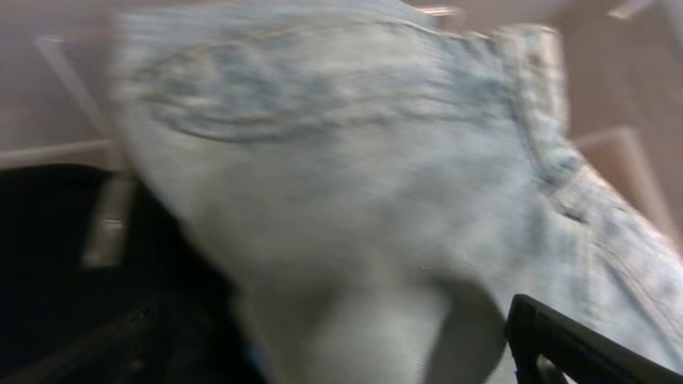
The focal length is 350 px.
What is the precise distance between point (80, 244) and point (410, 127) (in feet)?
0.528

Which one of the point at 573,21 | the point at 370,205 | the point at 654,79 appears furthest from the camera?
the point at 573,21

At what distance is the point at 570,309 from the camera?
5.54 inches

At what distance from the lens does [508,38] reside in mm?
159

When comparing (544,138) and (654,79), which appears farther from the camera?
(654,79)

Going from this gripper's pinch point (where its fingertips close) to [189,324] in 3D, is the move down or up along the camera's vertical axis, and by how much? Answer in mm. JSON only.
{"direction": "down", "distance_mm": 25}

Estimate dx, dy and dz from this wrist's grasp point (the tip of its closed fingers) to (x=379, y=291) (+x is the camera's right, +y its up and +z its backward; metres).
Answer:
(0.015, -0.004, -0.036)

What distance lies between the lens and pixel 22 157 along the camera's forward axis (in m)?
0.183

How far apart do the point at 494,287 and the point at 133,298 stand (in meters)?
0.155

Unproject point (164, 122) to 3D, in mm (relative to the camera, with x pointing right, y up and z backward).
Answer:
(-76, 30, -147)

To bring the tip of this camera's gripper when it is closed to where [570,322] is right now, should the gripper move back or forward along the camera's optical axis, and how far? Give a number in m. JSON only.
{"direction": "back", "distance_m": 0.021}

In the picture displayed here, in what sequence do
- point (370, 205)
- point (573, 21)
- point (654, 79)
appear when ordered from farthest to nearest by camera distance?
1. point (573, 21)
2. point (654, 79)
3. point (370, 205)

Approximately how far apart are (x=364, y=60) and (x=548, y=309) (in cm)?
11.7

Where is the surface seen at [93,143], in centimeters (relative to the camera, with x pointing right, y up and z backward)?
(-14.4, 2.8, -19.8)

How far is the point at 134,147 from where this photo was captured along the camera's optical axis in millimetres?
147

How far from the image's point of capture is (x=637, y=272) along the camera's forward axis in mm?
145

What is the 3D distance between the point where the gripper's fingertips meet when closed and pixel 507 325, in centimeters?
4.7

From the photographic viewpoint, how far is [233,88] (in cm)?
14.7

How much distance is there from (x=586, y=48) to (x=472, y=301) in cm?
18.8

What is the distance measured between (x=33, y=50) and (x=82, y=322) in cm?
11.5

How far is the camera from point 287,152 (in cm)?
14.3

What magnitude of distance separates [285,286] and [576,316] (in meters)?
0.119

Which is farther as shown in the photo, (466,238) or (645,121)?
(645,121)

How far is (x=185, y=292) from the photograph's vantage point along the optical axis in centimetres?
15.7

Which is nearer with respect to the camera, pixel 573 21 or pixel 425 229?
pixel 425 229

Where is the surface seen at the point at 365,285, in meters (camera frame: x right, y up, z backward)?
(0.009, -0.035, -0.132)

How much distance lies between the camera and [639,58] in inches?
7.62
